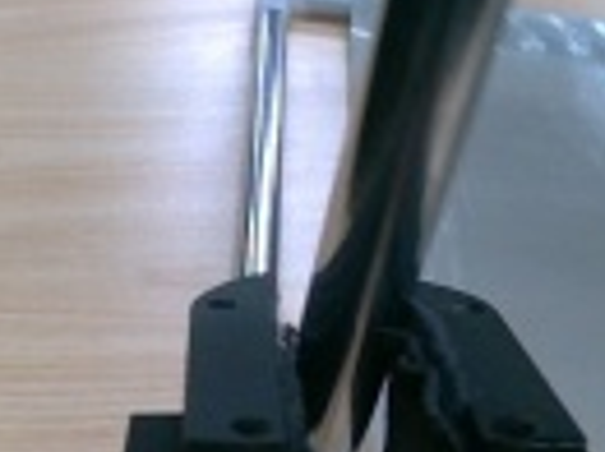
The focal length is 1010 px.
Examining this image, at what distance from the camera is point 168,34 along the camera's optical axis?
0.335m

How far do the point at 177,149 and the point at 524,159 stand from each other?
0.101 meters

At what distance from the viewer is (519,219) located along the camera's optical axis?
0.277m

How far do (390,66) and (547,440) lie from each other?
31mm

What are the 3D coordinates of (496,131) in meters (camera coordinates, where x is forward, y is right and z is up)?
(0.313, 0.058, 0.027)

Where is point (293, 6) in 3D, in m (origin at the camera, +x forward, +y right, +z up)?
(0.361, -0.004, 0.075)

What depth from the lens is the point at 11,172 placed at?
262 mm

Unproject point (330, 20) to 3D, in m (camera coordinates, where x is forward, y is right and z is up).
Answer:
(0.359, 0.009, 0.070)

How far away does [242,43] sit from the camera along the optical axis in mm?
337

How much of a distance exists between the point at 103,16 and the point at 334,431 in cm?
26.7

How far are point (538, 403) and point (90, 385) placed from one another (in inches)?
5.51

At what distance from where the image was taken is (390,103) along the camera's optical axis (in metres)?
0.079

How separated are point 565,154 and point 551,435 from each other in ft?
0.788

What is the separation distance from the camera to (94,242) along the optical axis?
24.5 cm

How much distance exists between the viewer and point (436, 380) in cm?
9.0

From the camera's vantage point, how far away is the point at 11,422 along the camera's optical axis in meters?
0.195

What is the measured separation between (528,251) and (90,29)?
0.158 meters

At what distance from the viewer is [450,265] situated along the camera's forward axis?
0.843ft
